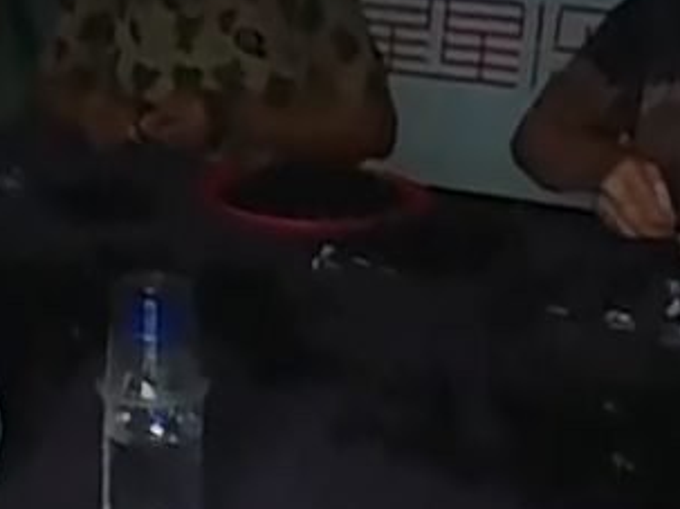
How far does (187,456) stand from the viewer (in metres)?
0.80

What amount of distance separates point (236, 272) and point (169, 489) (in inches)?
17.04

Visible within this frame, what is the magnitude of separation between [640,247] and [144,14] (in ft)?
2.77

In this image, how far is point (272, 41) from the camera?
1978 millimetres

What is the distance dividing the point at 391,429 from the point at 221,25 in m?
0.99

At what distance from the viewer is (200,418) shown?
2.586ft

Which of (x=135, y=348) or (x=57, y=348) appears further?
(x=57, y=348)

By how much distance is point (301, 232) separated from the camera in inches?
54.15

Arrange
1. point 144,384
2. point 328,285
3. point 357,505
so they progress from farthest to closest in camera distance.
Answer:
point 328,285
point 357,505
point 144,384

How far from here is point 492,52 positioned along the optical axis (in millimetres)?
2724

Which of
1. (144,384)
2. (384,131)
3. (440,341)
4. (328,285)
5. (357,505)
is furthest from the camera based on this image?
(384,131)

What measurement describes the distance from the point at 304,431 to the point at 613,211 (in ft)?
1.63

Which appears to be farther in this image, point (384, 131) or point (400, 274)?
point (384, 131)

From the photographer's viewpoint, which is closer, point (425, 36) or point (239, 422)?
point (239, 422)

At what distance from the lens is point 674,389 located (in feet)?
3.65

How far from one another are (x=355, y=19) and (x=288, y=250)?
0.89 meters

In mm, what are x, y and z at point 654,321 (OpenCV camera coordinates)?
(293, 64, 1283)

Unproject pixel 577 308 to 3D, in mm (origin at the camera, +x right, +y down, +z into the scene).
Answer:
(223, 51, 1284)

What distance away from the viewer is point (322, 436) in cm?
97.3

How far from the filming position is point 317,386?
1.06 m

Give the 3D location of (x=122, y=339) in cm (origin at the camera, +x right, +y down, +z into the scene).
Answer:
(-12.4, 4.9, 75.6)

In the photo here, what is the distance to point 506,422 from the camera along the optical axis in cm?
102.4

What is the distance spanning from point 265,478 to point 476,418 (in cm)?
19.4
